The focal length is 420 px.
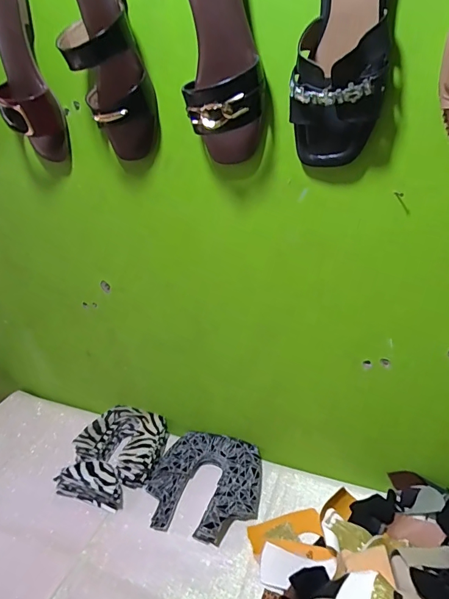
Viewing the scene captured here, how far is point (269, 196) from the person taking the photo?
548 millimetres

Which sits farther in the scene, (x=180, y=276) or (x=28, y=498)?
(x=28, y=498)

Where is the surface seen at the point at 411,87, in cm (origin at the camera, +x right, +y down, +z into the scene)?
(19.1, -21.6, 42.5)

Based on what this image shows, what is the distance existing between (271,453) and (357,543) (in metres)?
0.263

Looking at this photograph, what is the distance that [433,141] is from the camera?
1.435 ft

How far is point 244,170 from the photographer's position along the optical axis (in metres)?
0.537

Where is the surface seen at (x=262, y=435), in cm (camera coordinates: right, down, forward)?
(7.0, 25.3, 77.7)

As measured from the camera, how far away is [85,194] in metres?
0.663

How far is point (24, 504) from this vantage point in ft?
2.522

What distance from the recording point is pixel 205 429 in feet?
2.706

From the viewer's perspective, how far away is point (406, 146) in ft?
1.485

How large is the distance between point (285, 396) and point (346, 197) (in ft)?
1.176

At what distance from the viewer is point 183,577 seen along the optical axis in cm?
62.9

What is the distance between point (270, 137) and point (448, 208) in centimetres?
22.0

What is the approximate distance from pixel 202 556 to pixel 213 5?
0.743 m

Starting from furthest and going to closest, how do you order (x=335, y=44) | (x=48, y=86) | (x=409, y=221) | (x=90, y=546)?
(x=90, y=546) → (x=48, y=86) → (x=409, y=221) → (x=335, y=44)

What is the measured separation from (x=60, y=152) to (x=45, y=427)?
0.611 meters

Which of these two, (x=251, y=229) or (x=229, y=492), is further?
(x=229, y=492)

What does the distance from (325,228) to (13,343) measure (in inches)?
33.62

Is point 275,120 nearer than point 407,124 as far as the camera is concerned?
No

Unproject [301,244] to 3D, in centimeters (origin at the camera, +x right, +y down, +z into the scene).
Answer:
(10.6, -7.6, 57.3)

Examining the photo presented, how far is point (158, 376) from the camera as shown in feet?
2.791

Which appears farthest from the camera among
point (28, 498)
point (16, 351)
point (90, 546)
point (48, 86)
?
point (16, 351)
